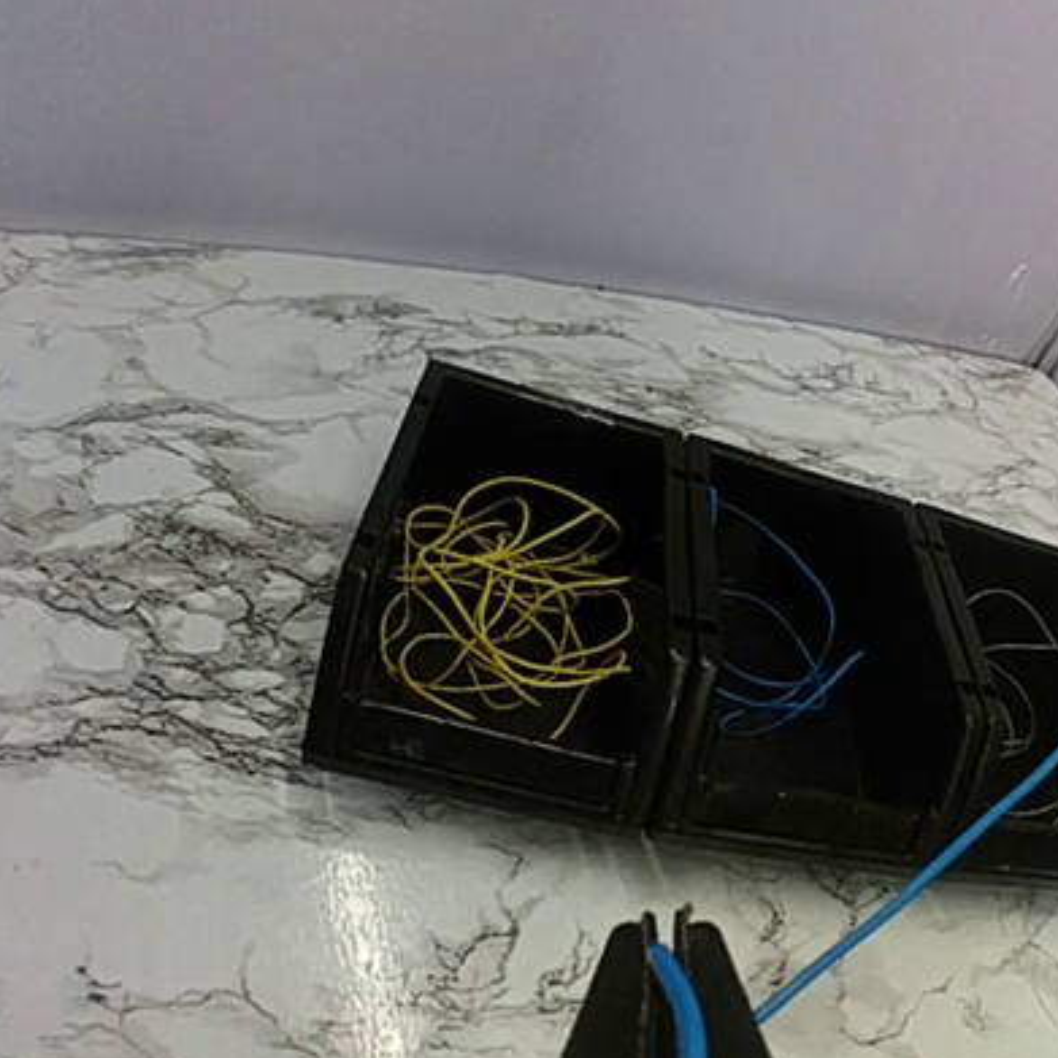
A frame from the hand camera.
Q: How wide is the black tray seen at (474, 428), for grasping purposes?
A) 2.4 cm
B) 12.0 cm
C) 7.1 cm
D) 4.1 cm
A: B
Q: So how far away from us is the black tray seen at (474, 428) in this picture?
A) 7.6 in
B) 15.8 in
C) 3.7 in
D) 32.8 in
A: B
